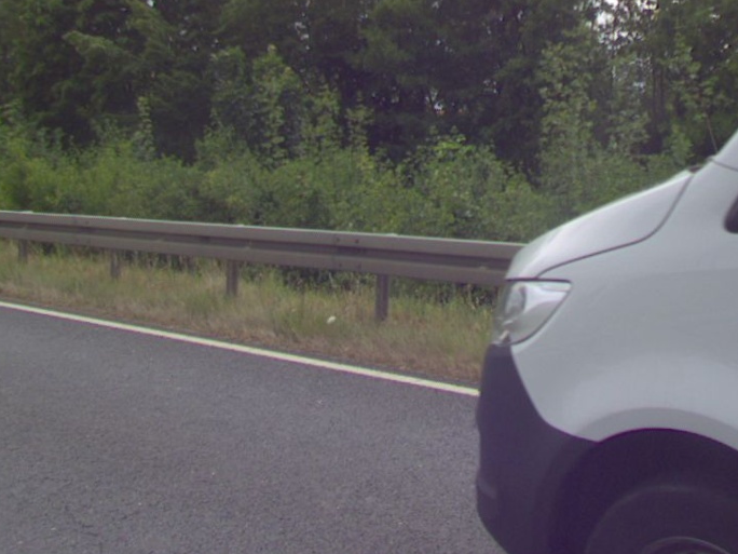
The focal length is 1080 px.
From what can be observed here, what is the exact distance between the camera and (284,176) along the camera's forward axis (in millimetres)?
14388

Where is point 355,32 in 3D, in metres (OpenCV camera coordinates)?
(-0.34, -5.33, 23.90)

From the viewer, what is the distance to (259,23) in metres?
24.0

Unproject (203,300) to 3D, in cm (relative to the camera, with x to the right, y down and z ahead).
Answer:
(-151, 19, 1000)

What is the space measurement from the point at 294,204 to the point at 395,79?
7636mm

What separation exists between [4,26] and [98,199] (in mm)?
19894

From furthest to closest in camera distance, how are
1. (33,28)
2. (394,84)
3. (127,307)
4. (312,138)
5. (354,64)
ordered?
(33,28), (394,84), (354,64), (312,138), (127,307)

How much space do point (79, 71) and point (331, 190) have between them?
60.6ft

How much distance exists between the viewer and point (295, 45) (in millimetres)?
22998

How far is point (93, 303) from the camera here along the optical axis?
10.2m

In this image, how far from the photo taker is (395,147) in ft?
80.6

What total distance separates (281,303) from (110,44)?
1817 cm

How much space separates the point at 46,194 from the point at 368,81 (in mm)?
9344

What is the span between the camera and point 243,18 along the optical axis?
22.8 meters

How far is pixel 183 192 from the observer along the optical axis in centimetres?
1449

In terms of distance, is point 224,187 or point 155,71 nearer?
point 224,187

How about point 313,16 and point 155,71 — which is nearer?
point 313,16

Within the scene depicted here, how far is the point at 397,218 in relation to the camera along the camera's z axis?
1217 cm

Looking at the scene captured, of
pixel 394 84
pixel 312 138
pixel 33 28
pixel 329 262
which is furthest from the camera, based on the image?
pixel 33 28

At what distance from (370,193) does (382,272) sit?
5791mm

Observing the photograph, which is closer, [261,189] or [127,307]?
[127,307]

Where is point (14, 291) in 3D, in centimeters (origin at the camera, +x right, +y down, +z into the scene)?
(-362, 11, 1136)

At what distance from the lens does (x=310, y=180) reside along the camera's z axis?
39.9ft
